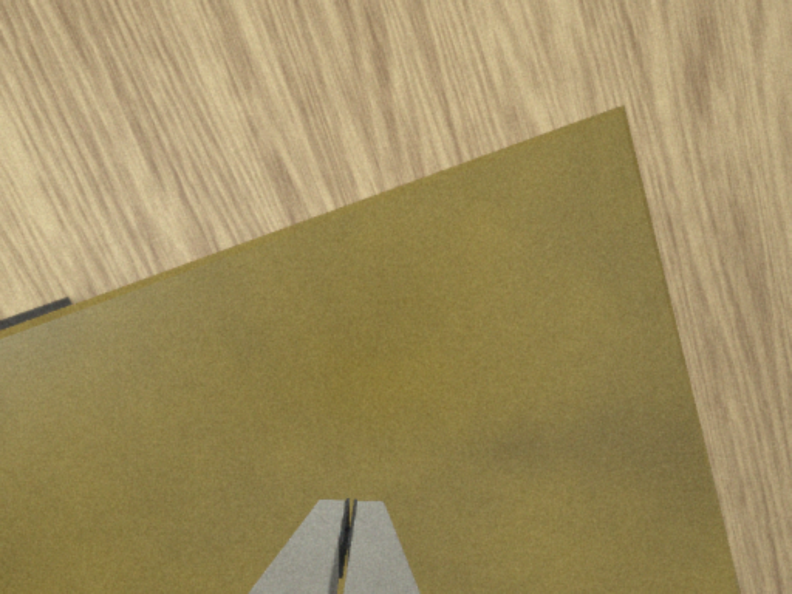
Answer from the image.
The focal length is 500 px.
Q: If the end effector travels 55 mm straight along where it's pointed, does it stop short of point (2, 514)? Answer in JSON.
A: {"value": false}
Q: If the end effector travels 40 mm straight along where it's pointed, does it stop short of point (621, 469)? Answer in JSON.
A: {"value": false}
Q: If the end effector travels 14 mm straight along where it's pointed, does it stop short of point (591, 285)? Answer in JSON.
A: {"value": true}
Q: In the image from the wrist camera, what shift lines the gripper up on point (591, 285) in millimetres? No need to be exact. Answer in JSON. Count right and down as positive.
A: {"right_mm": 64, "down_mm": -49}
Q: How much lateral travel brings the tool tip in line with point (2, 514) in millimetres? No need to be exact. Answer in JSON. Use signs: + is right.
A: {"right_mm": -110}
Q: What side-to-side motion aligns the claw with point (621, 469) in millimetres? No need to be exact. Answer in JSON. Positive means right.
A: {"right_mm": 78}
